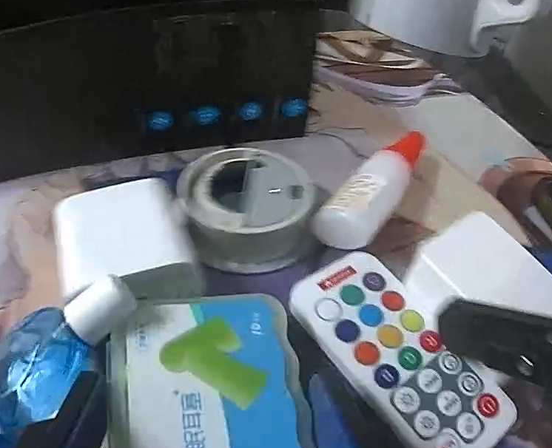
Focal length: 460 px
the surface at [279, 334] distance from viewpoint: 12.3 centimeters
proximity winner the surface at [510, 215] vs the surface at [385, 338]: the surface at [385, 338]
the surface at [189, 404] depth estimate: 10.4 centimeters
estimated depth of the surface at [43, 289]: 14.8 centimeters
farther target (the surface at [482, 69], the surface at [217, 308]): the surface at [482, 69]
